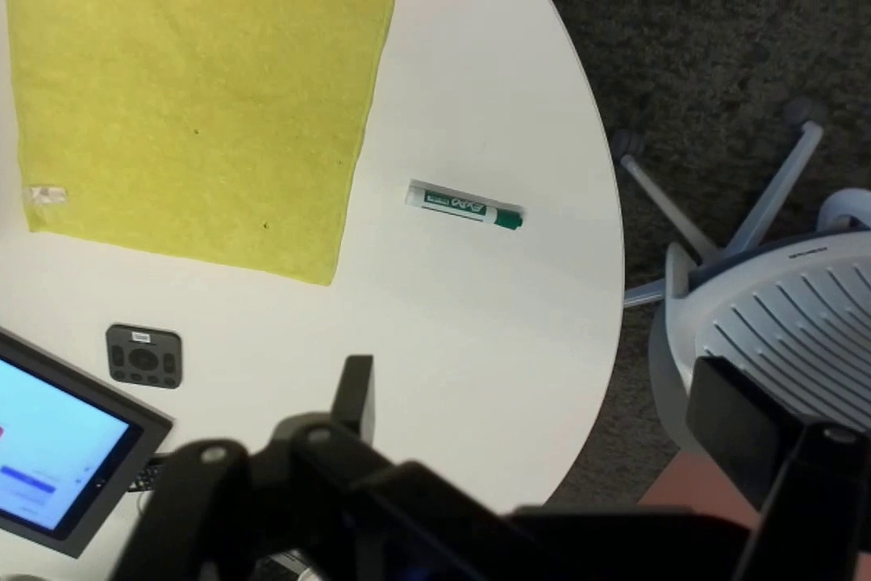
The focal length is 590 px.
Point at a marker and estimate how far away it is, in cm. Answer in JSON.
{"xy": [464, 206], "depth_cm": 58.4}
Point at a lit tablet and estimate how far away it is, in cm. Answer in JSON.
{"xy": [34, 419], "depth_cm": 69.8}
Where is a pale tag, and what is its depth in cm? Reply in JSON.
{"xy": [48, 194], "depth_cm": 59.1}
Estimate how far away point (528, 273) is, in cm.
64.0
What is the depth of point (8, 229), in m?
0.611
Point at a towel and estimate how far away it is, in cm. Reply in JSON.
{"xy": [185, 138], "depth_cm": 56.1}
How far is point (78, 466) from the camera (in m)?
0.732
